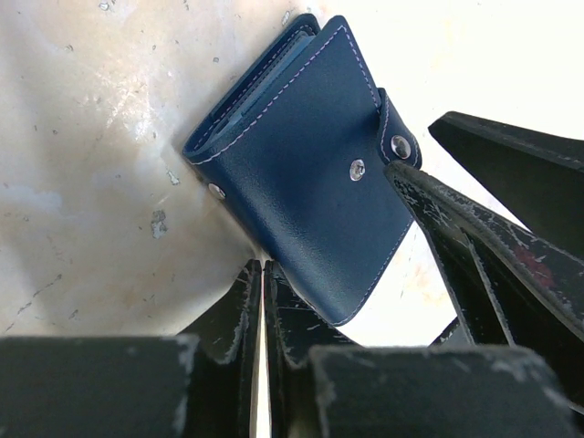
[request] Which is closer: pixel column 51, row 137, pixel column 351, row 209? Answer in JSON.
[reply] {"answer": "pixel column 51, row 137"}
[request] What's the depth of pixel column 505, row 276 in this frame (cm)? Answer in JSON.
[reply] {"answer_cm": 12.3}
[request] Does pixel column 99, row 93 or pixel column 427, row 249 sit farther from the camera? Answer in JSON.
[reply] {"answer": "pixel column 427, row 249"}
[request] how far between pixel column 427, row 249 and pixel column 51, row 137
[cm] Answer in JSON.
[reply] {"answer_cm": 22.5}
[request] Please identify which of pixel column 77, row 300 and pixel column 477, row 119 is nearest the camera. Answer in JSON.
[reply] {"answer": "pixel column 77, row 300"}
